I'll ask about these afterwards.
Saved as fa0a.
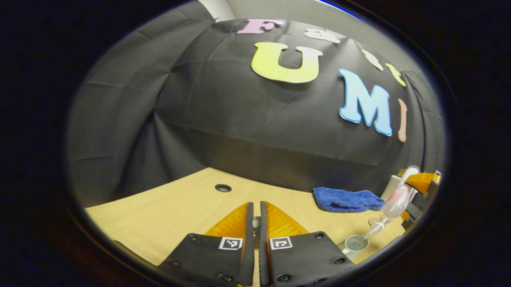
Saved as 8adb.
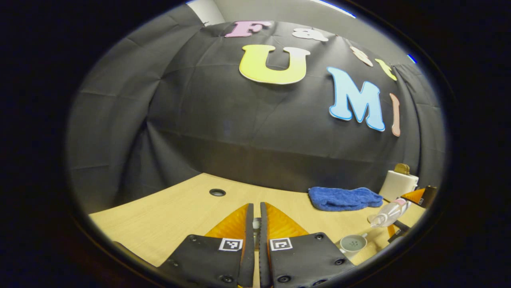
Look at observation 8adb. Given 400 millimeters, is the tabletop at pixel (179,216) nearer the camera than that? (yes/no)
yes

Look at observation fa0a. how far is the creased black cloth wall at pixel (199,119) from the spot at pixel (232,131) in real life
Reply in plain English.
About 178 millimeters apart.

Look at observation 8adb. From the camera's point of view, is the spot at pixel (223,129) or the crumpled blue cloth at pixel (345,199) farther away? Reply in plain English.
The spot at pixel (223,129) is farther.

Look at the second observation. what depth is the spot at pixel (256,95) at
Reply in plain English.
It's about 512 millimeters away.

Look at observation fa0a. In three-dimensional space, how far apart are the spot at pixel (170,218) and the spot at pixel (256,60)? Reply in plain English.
742 millimeters

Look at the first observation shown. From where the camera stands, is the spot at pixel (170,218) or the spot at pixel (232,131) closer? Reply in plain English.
Going with the spot at pixel (170,218).

